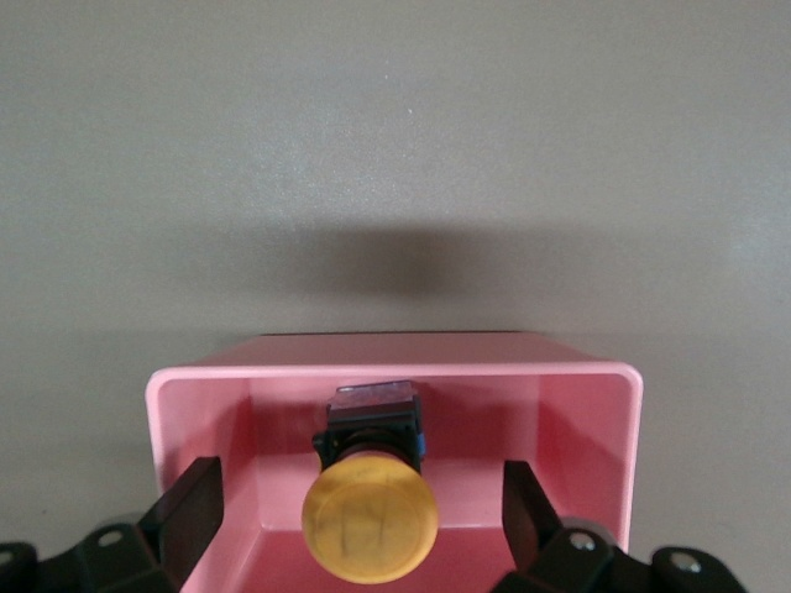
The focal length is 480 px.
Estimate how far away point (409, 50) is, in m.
0.19
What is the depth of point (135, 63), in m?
0.18
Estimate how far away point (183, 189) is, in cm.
19.2
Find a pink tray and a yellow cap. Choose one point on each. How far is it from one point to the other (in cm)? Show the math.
Pink tray: pixel (507, 395), depth ≈ 20.7 cm
Yellow cap: pixel (368, 509), depth ≈ 12.8 cm
Gap across the image ≈ 5.7 cm
Depth gap = 20.7 − 12.8 = 7.9 cm
Straight-line distance = √(gap across the image² + depth gap²) = √(5.7² + 7.9²) = 9.7 cm
